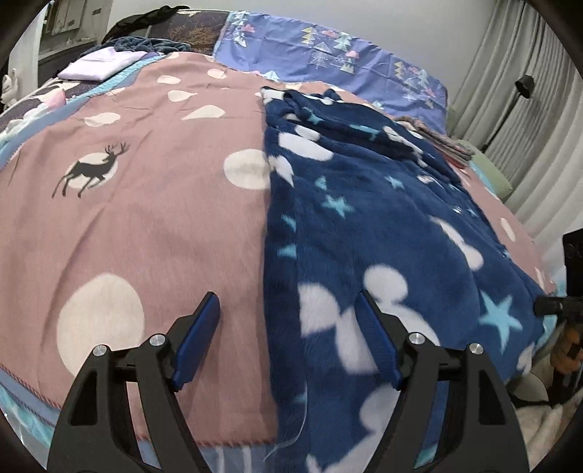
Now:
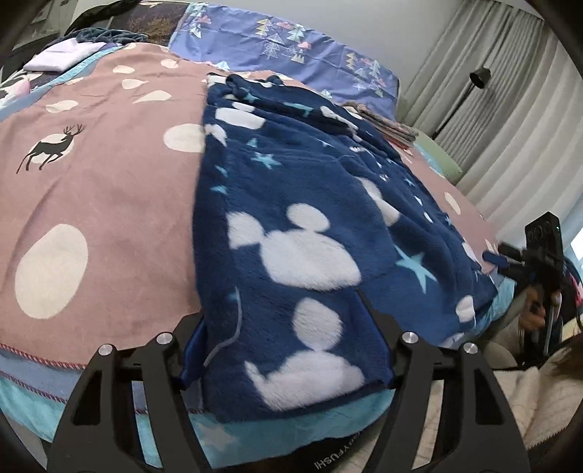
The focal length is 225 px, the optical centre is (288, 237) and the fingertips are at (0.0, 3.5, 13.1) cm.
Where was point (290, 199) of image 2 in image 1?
[367, 259]
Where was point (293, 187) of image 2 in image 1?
[368, 242]
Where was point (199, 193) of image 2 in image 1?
[266, 253]
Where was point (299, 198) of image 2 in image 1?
[376, 257]
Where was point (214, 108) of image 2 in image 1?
[276, 132]
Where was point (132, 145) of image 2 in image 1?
[184, 174]
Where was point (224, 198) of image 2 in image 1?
[294, 261]
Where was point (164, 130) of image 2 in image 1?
[220, 156]
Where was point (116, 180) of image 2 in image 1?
[168, 219]
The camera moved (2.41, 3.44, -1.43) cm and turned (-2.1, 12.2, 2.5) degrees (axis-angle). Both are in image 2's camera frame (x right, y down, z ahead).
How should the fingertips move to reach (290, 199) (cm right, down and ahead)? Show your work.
In image 1: (367, 259)
Lens distortion: small
Without the rotation = (367, 259) rotated by (2.1, -12.2, -2.5) degrees = (317, 248)
Shift in y = 248 - 199 = 49 px
Pixels from centre = 248 - 237 = 11 px
Depth = (focal length * move down - pixels from centre * move ahead) / shift = (225 * 3.44 - 11 * (-1.43)) / 49 = (774 - (-15.73)) / 49 = 789.73 / 49 = 16.1 cm
Right of the camera = (x - centre x) * depth / focal length = (290 - 288) * 16.1 / 225 = 0.1 cm
Down from the camera = (y - centre y) * depth / focal length = (199 - 237) * 16.1 / 225 = -2.7 cm
From the fingertips = (right, down, depth) - fingertips = (0.1, -2.7, 16.1) - (0.0, 3.5, 13.1) = (0.1, -6.2, 3.0) cm
If I closed now, would that point be between the fingertips? no
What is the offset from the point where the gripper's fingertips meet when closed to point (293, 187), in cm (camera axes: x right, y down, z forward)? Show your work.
In image 1: (368, 242)
Lens distortion: small
Without the rotation = (368, 242) rotated by (2.1, -12.2, -2.5) degrees = (317, 231)
Shift in y = 231 - 187 = 44 px
Pixels from centre = 231 - 237 = -6 px
Depth = (focal length * move down - pixels from centre * move ahead) / shift = (225 * 3.44 - (-6) * (-1.43)) / 44 = (774 - 8.58) / 44 = 765.42 / 44 = 17.4 cm
Right of the camera = (x - centre x) * depth / focal length = (293 - 288) * 17.4 / 225 = 0.4 cm
Down from the camera = (y - centre y) * depth / focal length = (187 - 237) * 17.4 / 225 = -3.9 cm
From the fingertips = (right, down, depth) - fingertips = (0.4, -3.9, 17.4) - (0.0, 3.5, 13.1) = (0.4, -7.4, 4.3) cm
If I closed now, would that point be between the fingertips? no
